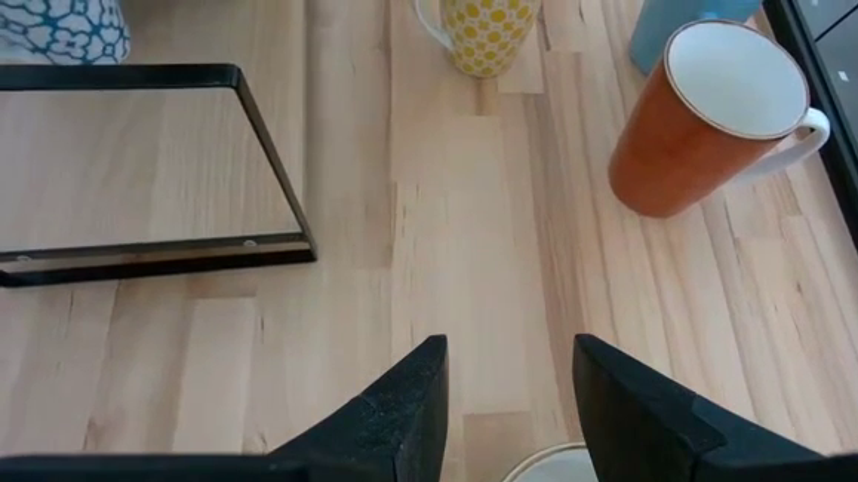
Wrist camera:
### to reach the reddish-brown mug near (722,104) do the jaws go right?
Yes

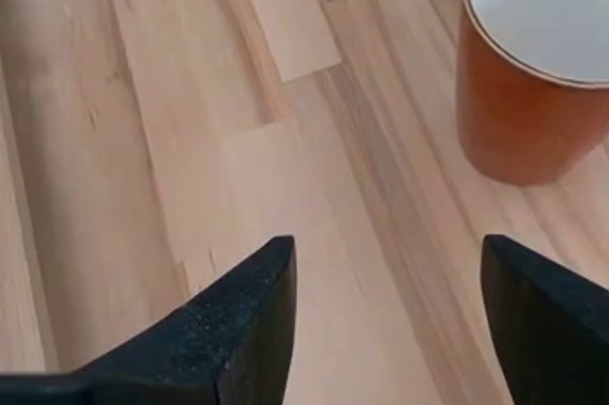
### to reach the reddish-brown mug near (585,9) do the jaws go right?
Yes

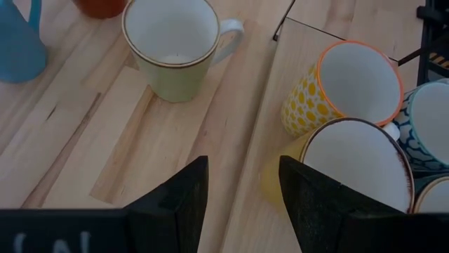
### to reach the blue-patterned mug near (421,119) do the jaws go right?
Yes

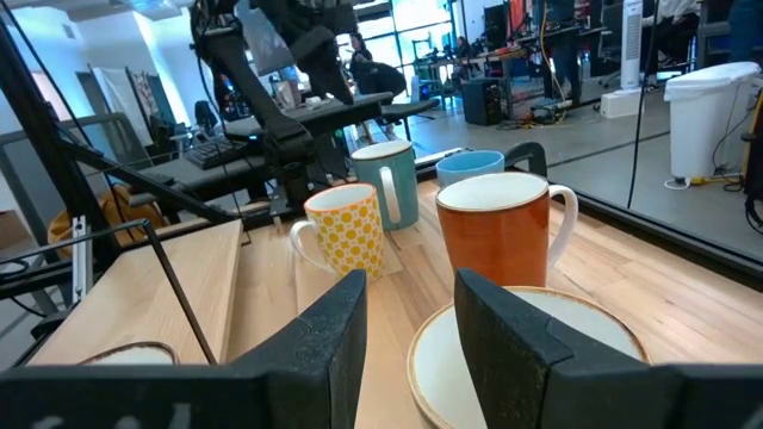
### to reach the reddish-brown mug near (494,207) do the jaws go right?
Yes

